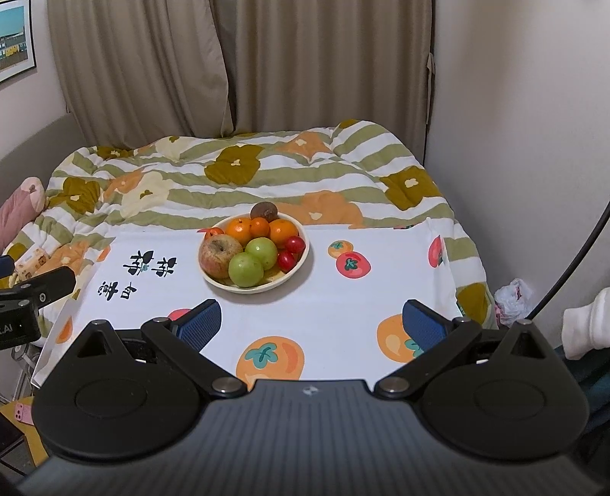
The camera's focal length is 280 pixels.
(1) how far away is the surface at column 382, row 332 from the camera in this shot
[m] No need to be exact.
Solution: It's 0.38 meters away.
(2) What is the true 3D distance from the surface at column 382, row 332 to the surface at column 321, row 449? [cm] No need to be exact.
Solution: ~37 centimeters
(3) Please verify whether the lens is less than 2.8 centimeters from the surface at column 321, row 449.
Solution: no
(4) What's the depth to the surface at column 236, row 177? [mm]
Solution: Maybe 1063 millimeters.
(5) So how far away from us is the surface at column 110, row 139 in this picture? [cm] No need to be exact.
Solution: The surface at column 110, row 139 sits about 140 centimeters away.
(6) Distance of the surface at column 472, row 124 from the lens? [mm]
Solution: Roughly 942 millimeters from the viewpoint.
